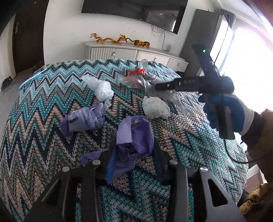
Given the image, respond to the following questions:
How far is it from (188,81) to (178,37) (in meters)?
2.133

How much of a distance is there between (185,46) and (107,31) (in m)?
1.613

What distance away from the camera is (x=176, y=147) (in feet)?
0.532

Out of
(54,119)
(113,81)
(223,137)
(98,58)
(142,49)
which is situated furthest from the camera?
(142,49)

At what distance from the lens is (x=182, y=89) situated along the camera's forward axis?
0.596 ft

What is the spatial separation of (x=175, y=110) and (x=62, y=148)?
9.32 inches

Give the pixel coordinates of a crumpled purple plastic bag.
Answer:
(135, 136)

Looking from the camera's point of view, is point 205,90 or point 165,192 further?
point 205,90

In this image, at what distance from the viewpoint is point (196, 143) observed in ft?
0.586

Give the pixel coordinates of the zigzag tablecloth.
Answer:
(42,109)

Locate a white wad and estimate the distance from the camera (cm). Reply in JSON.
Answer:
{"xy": [156, 108], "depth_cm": 17.9}

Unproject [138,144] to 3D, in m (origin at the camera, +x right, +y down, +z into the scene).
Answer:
(0.004, 0.029, 0.103)

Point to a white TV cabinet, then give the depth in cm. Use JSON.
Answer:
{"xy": [136, 55], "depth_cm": 122.6}

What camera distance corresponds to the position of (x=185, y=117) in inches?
8.90

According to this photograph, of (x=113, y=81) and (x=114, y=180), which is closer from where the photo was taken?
(x=114, y=180)

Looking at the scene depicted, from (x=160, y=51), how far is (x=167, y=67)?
1279 mm

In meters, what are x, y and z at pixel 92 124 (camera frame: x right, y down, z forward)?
(-0.056, 0.012, 0.128)

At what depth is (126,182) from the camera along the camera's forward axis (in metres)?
0.109

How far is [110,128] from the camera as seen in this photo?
6.30 inches

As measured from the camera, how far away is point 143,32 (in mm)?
1229

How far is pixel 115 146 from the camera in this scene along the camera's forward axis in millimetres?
99
